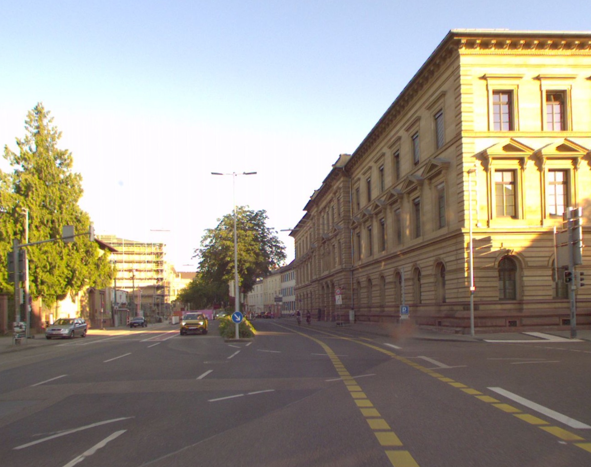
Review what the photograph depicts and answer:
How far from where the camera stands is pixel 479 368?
10.7 m

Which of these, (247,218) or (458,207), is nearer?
(458,207)

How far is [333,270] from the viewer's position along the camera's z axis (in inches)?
2067

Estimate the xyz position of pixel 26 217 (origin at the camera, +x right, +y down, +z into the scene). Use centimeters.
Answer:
(-2152, -108, 3574)

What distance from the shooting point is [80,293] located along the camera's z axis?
4723 cm

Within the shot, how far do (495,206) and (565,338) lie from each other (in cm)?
790

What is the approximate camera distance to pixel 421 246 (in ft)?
97.3

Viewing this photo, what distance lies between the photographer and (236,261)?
3322cm

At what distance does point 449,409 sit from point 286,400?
8.67ft

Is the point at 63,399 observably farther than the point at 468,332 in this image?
No

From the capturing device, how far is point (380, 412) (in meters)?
6.24

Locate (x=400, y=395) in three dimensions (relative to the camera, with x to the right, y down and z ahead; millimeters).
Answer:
(1893, 2862, 7519)

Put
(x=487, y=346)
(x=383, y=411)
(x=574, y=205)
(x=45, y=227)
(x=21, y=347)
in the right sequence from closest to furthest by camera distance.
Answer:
(x=383, y=411) → (x=487, y=346) → (x=21, y=347) → (x=574, y=205) → (x=45, y=227)

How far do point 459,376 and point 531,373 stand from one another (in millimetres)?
1800

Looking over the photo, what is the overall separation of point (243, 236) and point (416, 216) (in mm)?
12626

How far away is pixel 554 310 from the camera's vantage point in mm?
24024

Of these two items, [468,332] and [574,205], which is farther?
[574,205]

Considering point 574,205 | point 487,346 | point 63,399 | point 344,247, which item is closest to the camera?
point 63,399

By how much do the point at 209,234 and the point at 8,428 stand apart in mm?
29532

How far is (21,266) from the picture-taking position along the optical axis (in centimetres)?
2357

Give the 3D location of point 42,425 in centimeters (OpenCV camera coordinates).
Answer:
(-357, 266, 583)

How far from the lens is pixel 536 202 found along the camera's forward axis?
25.3 metres

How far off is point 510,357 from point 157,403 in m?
10.9
